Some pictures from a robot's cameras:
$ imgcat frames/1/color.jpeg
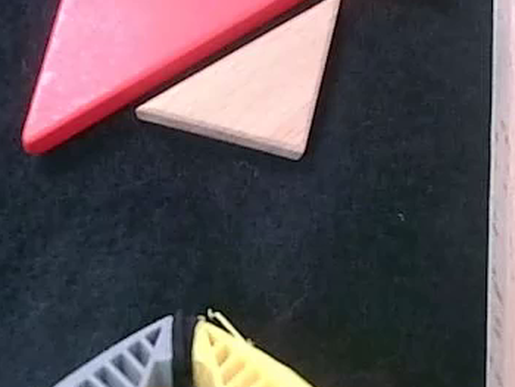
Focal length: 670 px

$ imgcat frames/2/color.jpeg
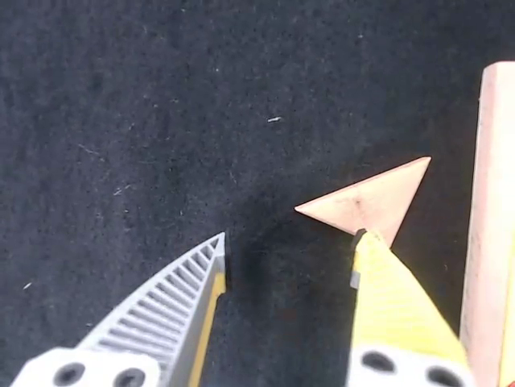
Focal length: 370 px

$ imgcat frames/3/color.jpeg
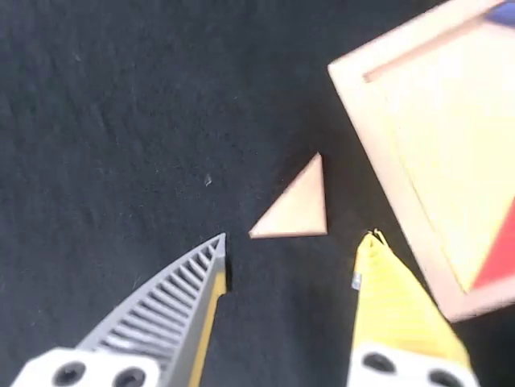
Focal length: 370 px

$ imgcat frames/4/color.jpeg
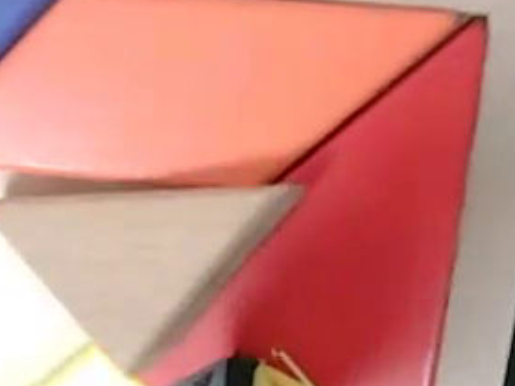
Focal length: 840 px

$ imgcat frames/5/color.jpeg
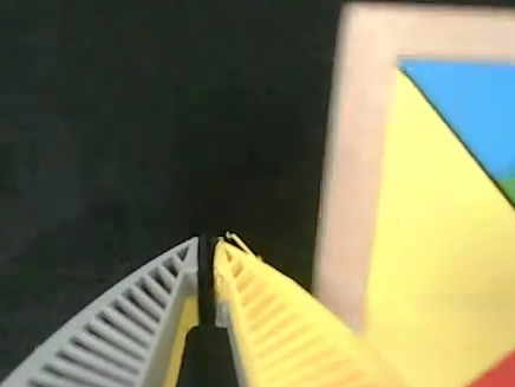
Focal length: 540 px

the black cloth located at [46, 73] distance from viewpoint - 4.4 inches
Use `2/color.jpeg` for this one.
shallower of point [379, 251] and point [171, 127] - point [379, 251]
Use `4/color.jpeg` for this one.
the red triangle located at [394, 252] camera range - 4.5 inches
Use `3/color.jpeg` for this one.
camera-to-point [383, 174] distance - 6.1 inches
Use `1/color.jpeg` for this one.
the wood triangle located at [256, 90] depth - 5.2 inches
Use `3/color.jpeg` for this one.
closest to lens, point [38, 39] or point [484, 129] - point [484, 129]
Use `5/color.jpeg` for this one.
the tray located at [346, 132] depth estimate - 4.7 inches
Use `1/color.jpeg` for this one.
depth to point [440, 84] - 5.7 inches
